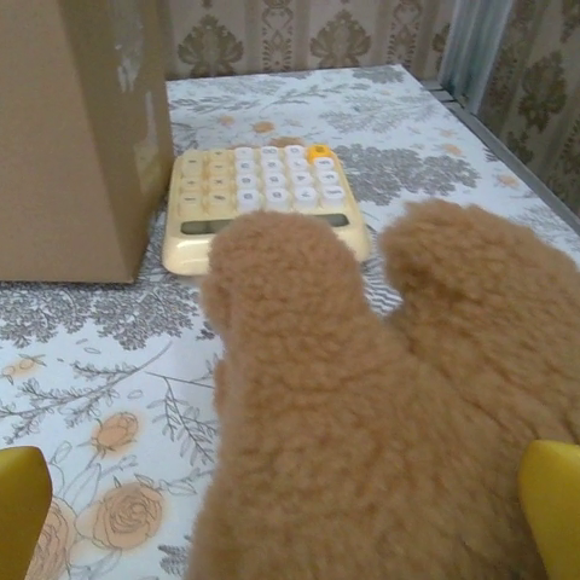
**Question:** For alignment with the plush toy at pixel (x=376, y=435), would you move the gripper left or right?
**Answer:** Right.

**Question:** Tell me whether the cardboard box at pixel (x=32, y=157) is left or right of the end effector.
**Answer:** Left.

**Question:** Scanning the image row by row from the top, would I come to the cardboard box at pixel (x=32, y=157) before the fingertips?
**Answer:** Yes.

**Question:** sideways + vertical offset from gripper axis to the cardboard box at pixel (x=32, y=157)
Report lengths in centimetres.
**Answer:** 11.7 centimetres left / 3.5 centimetres up.

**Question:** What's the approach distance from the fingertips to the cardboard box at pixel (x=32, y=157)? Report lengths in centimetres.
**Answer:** 15.8 centimetres.

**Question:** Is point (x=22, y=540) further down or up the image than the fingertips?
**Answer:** Down.

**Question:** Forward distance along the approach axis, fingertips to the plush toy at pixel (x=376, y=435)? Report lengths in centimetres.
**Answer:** 0.8 centimetres.

